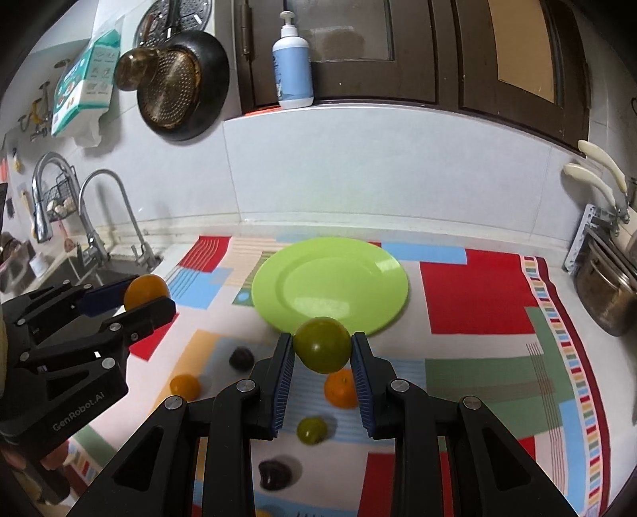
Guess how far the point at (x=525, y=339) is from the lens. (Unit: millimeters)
242 millimeters

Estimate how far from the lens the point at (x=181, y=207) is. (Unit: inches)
18.6 inches

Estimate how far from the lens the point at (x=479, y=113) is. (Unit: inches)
11.9 inches

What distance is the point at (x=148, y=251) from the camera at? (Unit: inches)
17.7 inches

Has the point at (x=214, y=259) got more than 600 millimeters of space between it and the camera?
No

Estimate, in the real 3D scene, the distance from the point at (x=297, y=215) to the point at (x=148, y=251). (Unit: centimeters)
34.9 centimeters

